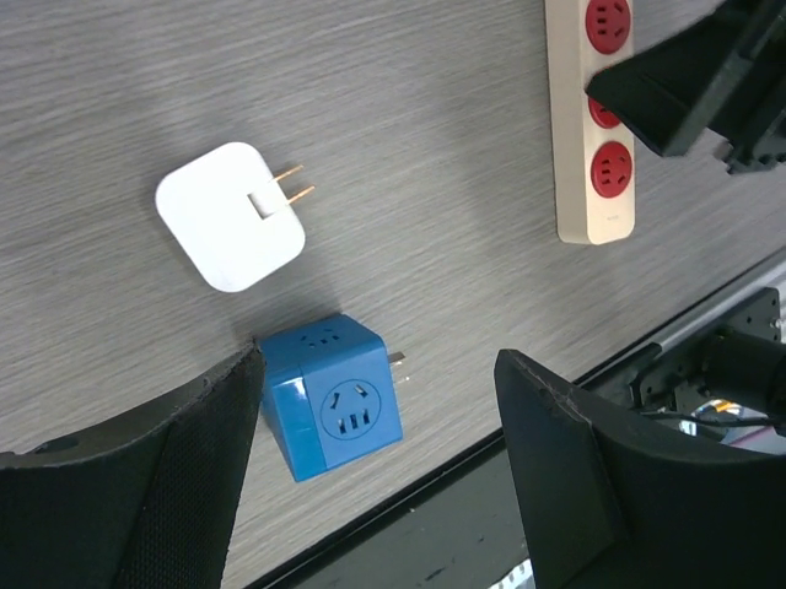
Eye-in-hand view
So is the blue cube socket adapter left of the fingers, or right of them?
Answer:
left
So is the white plug seen at x=222, y=205 left of the fingers, or right of them?
Answer:
left
Report the distance the white plug seen at x=222, y=205 lies ahead of the fingertips along the gripper's heading. Use cm. Number only.
Answer:
10.2
How far is the blue cube socket adapter beyond where the jaws currently end, along the gripper axis? Use cm. Number only.
Answer:
2.8
